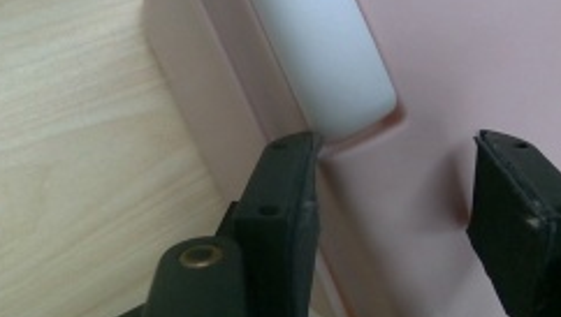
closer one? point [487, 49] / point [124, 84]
Point [487, 49].
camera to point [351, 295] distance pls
~11.8 cm.
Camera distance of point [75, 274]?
~22.8 cm.
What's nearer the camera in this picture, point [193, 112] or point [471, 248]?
Point [471, 248].
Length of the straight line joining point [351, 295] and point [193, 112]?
~12.5 cm.
